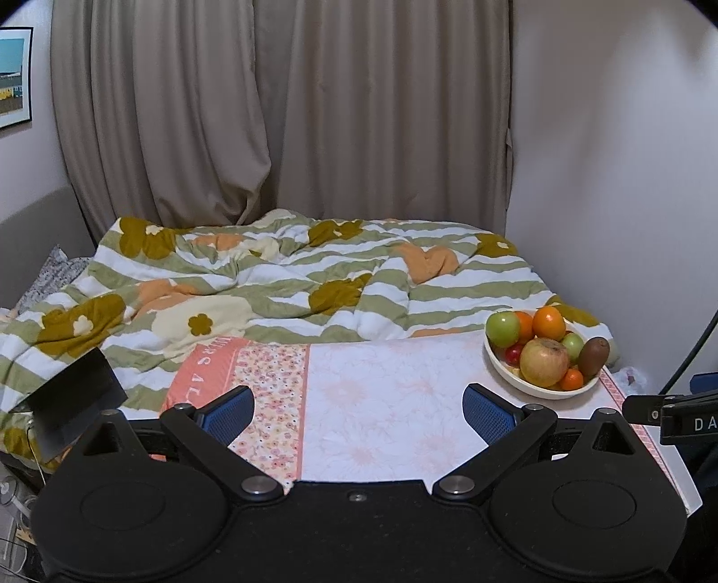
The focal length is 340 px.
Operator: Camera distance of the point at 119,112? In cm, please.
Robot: about 100.3 centimeters
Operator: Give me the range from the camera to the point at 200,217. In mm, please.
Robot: about 1350 millimeters
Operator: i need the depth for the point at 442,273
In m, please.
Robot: about 1.068 meters
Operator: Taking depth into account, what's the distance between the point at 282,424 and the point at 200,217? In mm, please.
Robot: about 1276 millimeters
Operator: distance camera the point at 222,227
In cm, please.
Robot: about 138.1 centimeters
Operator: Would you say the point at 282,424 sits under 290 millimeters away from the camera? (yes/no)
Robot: no
